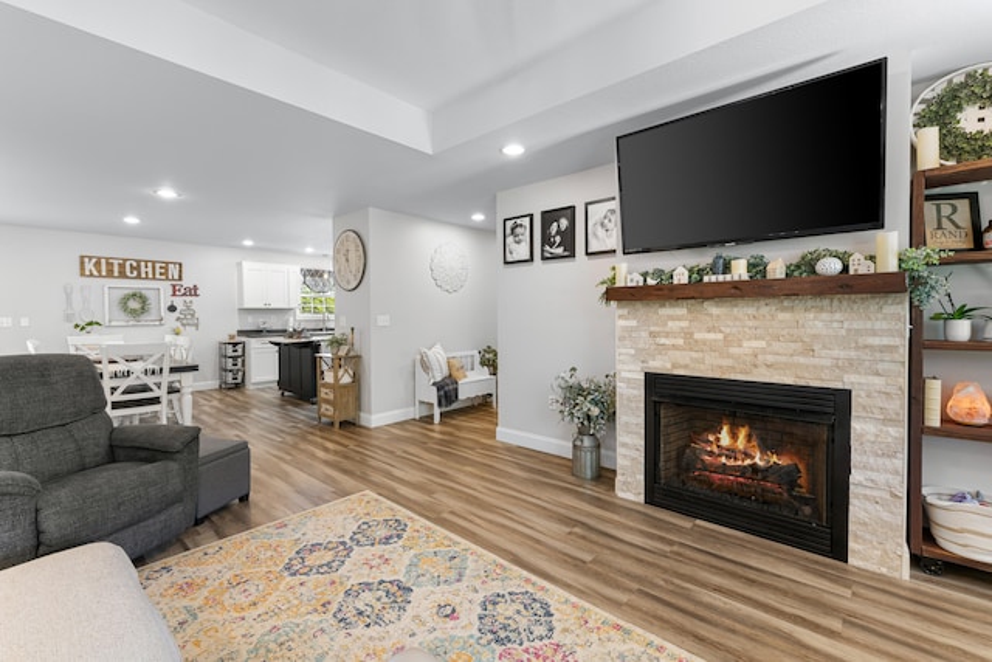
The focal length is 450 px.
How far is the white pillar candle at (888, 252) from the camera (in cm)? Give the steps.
Opposite edges: (887, 231), (887, 272)
Actual size ≈ 19.1 cm
Size in the image = 272 − 231 = 41 px
Distance = focal length × actual size ÷ size in the image = 450 × 19.1 ÷ 41 = 209.6 cm
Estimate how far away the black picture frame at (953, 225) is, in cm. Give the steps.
Opposite edges: (952, 192), (952, 251)
Actual size ≈ 29.2 cm
Size in the image = 251 − 192 = 59 px
Distance = focal length × actual size ÷ size in the image = 450 × 29.2 ÷ 59 = 222.7 cm
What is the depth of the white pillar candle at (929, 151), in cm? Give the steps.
Opposite edges: (926, 127), (927, 169)
Actual size ≈ 20.1 cm
Size in the image = √((927 − 926)² + (169 − 127)²) = 42 px
Distance = focal length × actual size ÷ size in the image = 450 × 20.1 ÷ 42 = 215.4 cm
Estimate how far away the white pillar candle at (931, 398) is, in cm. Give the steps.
Opposite edges: (933, 376), (932, 427)
Actual size ≈ 24.1 cm
Size in the image = √((933 − 932)² + (427 − 376)²) = 51 px
Distance = focal length × actual size ÷ size in the image = 450 × 24.1 ÷ 51 = 212.6 cm
